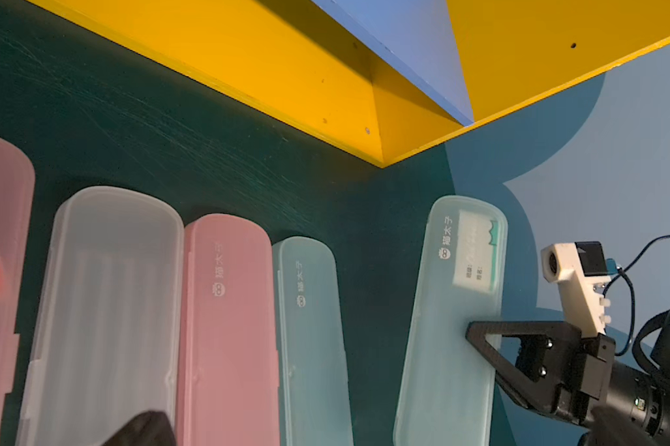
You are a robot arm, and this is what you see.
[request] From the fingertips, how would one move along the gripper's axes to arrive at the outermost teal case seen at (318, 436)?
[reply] Left: 5.0 cm / down: 24.9 cm / forward: 16.1 cm.
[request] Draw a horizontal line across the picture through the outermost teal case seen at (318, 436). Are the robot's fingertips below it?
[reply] No.
